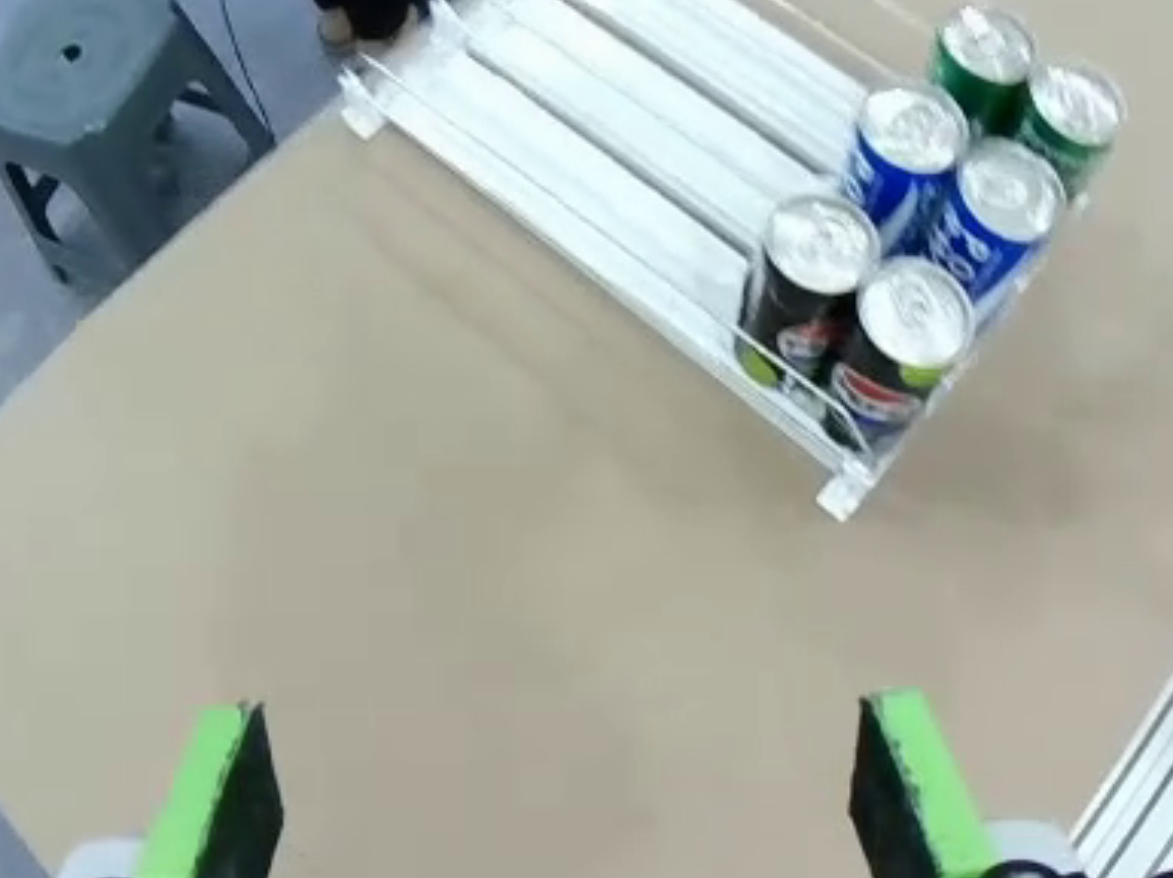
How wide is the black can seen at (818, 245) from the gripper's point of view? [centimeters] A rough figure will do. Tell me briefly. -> In reality, the black can seen at (818, 245) is 5cm wide.
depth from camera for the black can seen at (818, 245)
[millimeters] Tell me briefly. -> The estimated depth of the black can seen at (818, 245) from the camera is 477mm.
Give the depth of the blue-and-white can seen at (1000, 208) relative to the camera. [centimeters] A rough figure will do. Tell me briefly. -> The blue-and-white can seen at (1000, 208) has a depth from the camera of 46cm.
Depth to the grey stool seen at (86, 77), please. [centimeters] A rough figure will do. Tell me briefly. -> The estimated depth of the grey stool seen at (86, 77) from the camera is 127cm.
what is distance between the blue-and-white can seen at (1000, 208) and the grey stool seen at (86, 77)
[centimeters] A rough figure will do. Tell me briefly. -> From the blue-and-white can seen at (1000, 208) to the grey stool seen at (86, 77) it is 118cm.
